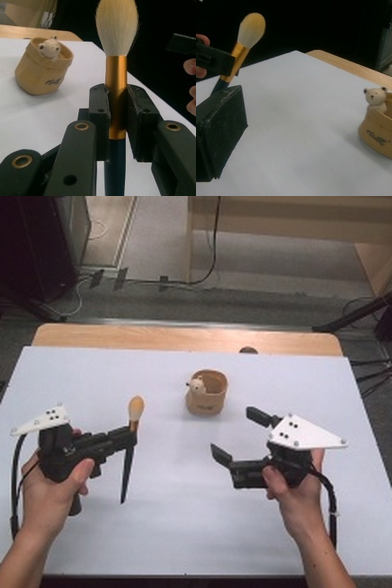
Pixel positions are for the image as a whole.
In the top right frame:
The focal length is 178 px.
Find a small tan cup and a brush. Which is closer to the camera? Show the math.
Small tan cup: at (385, 135), depth ~ 25.5 cm
Brush: at (250, 27), depth ~ 18.5 cm
Compare the depths: 18.5 < 25.5
Answer: brush
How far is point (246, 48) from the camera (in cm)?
19.7
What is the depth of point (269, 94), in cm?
42.7
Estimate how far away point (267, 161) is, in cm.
27.7
